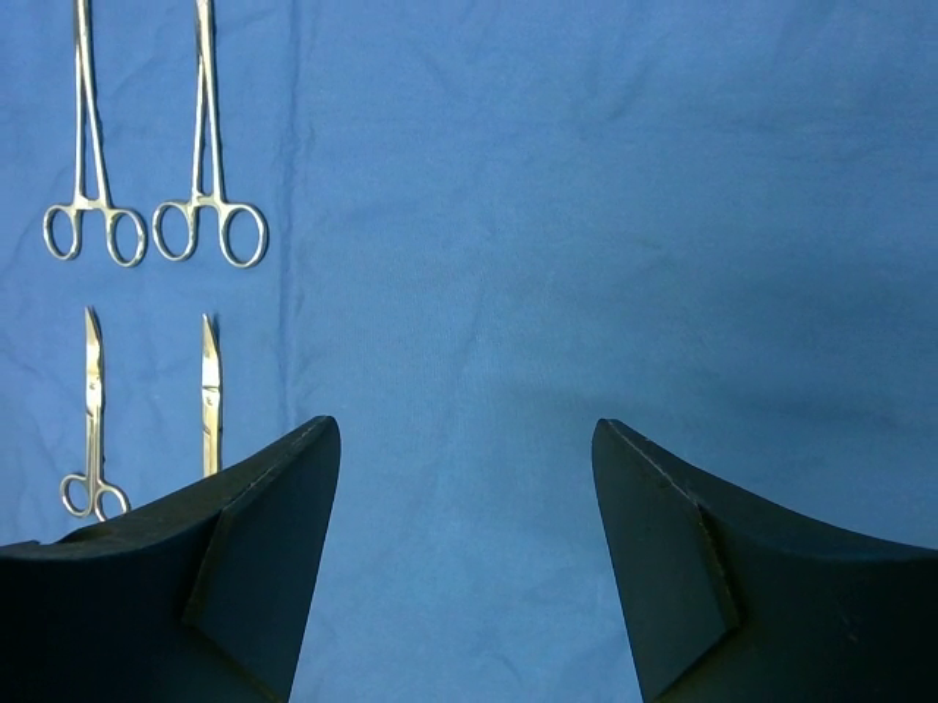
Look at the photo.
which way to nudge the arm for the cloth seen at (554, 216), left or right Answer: right
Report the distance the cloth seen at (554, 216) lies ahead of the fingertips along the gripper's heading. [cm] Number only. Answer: 11
